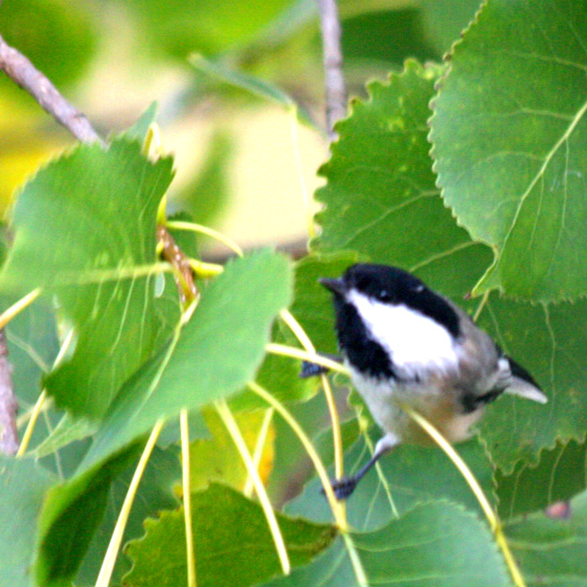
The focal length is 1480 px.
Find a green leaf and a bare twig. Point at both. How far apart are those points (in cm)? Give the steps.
Green leaf: at (97, 263), depth ≈ 28.9 cm
Bare twig: at (33, 83), depth ≈ 35.3 cm
Offset across the image ≈ 5.0 cm
Depth offset = 35.3 - 28.9 = 6.4 cm
Distance = √(offset across the image² + depth offset²) = √(5.0² + 6.4²) = 8.1 cm
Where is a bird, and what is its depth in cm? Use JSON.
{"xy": [417, 359], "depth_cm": 36.2}
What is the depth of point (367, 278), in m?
0.351
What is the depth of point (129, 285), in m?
0.301
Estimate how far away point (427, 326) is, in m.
0.362
